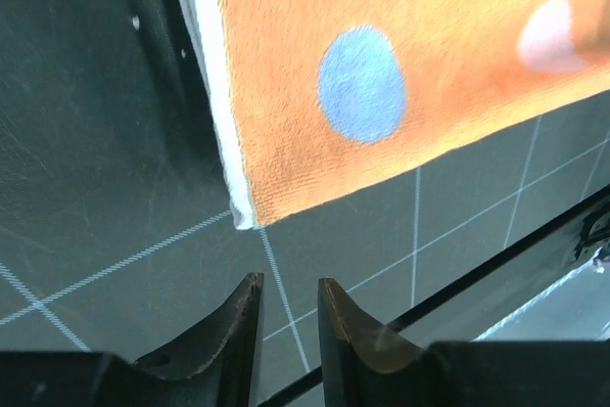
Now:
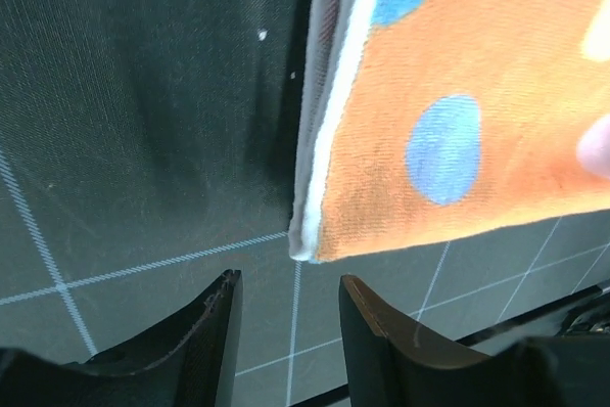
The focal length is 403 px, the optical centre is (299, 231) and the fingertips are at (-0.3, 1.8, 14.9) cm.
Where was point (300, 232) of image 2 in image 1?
[231, 202]
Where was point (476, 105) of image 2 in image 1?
[381, 33]
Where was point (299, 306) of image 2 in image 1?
[281, 274]
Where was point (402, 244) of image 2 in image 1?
[343, 191]
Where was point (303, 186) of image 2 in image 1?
[222, 158]
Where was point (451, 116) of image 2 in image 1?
[356, 50]
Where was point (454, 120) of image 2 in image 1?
[361, 53]
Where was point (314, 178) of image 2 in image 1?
[224, 147]
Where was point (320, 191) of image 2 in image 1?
[237, 158]
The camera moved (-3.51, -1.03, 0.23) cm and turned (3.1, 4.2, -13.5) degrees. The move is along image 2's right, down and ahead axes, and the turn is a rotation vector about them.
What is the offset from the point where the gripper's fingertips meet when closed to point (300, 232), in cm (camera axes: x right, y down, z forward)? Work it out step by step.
Match in image 1: (231, 202)
Lens distortion: small
Without the rotation = (231, 202) rotated by (-3.1, -4.2, 13.5) degrees = (207, 205)
Shift in x = 207 - 300 = -93 px
Pixels from centre = 207 - 299 = -92 px
Depth = (focal length × move right - pixels from centre × move ahead) / shift = (403 × (-3.51) - (-92) × 0.23) / (-93) = (-1414.53 - (-21.16)) / (-93) = -1393.37 / (-93) = 15.0 cm
Right of the camera = (x - centre x) × depth / focal length = (300 - 299) × 15.0 / 403 = 0.0 cm
Down from the camera = (y - centre y) × depth / focal length = (232 - 231) × 15.0 / 403 = 0.0 cm
From the fingertips = (right, down, depth) - fingertips = (0.0, 0.0, 15.0) - (-0.3, 1.8, 14.9) = (0.3, -1.8, 0.1) cm
Between the fingers? maybe
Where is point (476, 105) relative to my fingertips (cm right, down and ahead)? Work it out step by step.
Match in image 1: (381, 33)
Lens distortion: small
Without the rotation = (381, 33) rotated by (-3.1, -4.2, 13.5) degrees = (389, 82)
Shift in x = 389 - 476 = -87 px
Pixels from centre = 389 - 299 = 90 px
Depth = (focal length × move right - pixels from centre × move ahead) / shift = (403 × (-3.51) - 90 × 0.23) / (-87) = (-1414.53 - 20.7) / (-87) = -1435.23 / (-87) = 16.5 cm
Right of the camera = (x - centre x) × depth / focal length = (476 - 299) × 16.5 / 403 = 7.2 cm
Down from the camera = (y - centre y) × depth / focal length = (105 - 231) × 16.5 / 403 = -5.2 cm
From the fingertips = (right, down, depth) - fingertips = (7.2, -5.2, 16.5) - (-0.3, 1.8, 14.9) = (7.5, -7.0, 1.6) cm
Between the fingers? no
